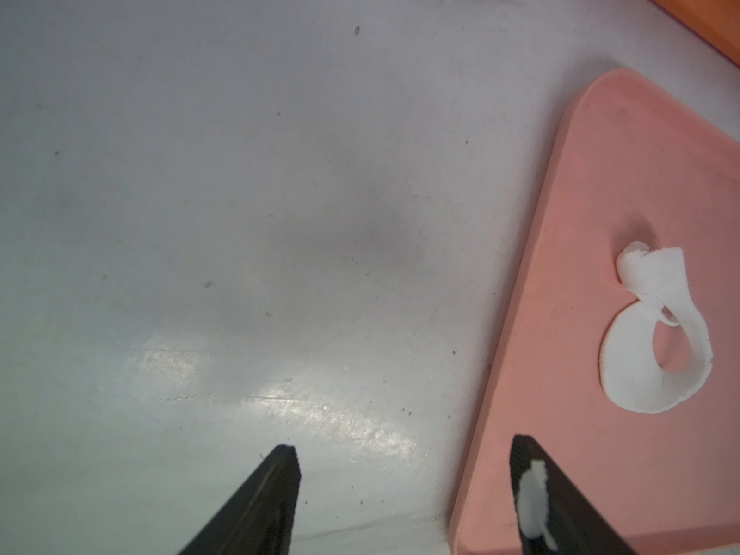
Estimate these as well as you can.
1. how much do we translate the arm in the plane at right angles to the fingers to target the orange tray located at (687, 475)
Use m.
right 0.246 and down 0.160
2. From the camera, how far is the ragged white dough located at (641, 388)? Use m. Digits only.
0.200
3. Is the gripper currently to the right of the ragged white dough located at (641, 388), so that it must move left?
no
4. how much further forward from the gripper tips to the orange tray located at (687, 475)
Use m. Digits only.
0.094
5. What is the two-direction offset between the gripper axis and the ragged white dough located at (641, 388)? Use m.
right 0.165 and down 0.062
